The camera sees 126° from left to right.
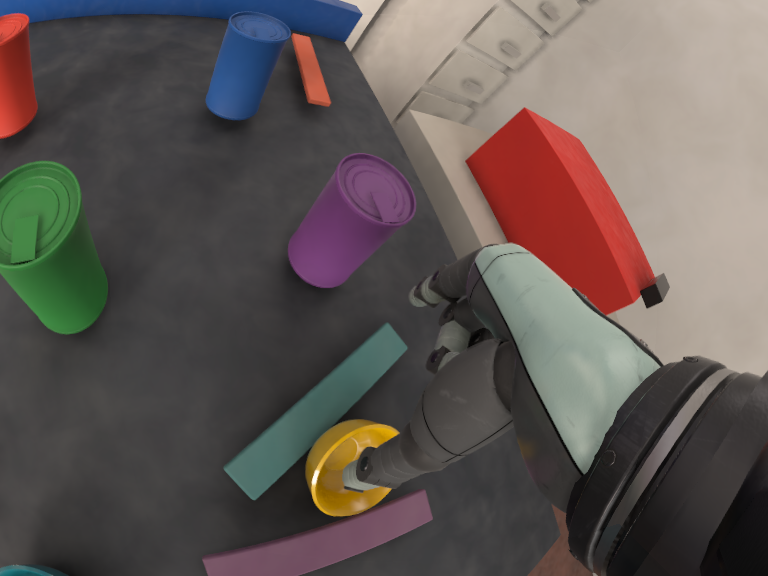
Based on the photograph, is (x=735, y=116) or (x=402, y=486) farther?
(x=735, y=116)

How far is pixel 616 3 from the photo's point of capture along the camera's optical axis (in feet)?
3.547

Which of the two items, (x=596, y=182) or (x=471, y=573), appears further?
(x=596, y=182)

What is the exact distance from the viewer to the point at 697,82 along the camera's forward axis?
3.030 ft

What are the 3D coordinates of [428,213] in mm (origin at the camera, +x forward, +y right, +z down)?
(442, 58, -97)

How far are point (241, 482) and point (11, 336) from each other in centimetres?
20.5

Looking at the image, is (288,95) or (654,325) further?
(654,325)

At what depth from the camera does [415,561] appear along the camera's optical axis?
0.798 ft

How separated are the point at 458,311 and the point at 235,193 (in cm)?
24.1

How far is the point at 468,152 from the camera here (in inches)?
31.76

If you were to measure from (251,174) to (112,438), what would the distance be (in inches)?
10.55

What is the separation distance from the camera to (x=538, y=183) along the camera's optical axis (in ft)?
2.095

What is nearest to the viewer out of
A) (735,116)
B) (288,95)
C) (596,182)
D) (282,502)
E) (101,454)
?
(101,454)

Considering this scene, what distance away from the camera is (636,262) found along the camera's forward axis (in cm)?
64.3

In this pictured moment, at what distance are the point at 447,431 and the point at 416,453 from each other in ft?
0.064

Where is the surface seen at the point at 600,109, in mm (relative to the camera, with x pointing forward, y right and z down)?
(1362, 1094, -902)

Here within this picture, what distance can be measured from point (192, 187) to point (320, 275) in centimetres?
15.1

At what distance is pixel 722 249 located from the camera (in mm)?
1018

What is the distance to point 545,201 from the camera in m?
0.634

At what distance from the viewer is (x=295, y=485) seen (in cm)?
22.8

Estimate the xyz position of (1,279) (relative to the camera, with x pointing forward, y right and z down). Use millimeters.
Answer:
(151, -296, -7)

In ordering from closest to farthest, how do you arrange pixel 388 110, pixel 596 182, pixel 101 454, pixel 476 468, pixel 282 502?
pixel 101 454 < pixel 282 502 < pixel 476 468 < pixel 596 182 < pixel 388 110

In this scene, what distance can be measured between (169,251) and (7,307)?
15.1 centimetres
